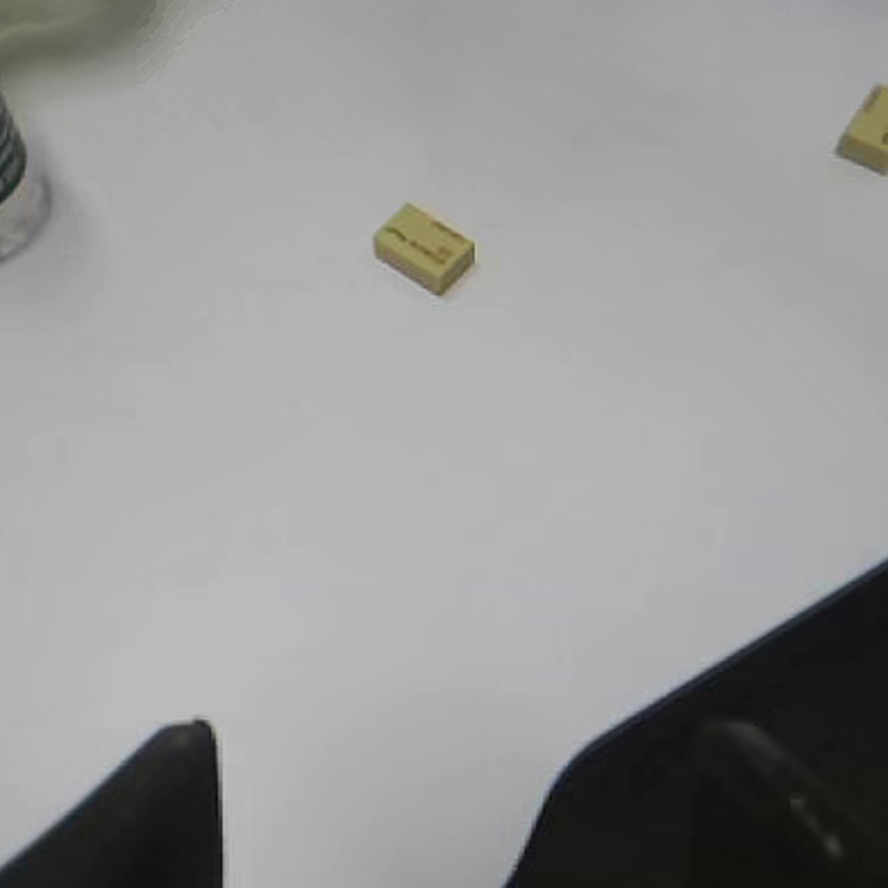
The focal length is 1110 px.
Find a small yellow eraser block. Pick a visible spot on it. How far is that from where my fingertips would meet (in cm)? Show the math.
Where the fingertips would meet: pixel (452, 835), depth: about 12.0 cm
Small yellow eraser block: pixel (419, 244), depth: about 40.2 cm
Ahead = object depth - fingertip depth = 40.2 - 12.0 = 28.2 cm
Right of the fingertips: about -0.6 cm
Down from the fingertips: about -12.9 cm
Total distance = sqrt(ahead^2 + right^2 + down^2) = sqrt(28.2^2 + (-0.6)^2 + (-12.9)^2) = 31.0 cm
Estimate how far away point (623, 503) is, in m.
0.364
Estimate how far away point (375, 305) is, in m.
0.402
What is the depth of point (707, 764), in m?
0.110
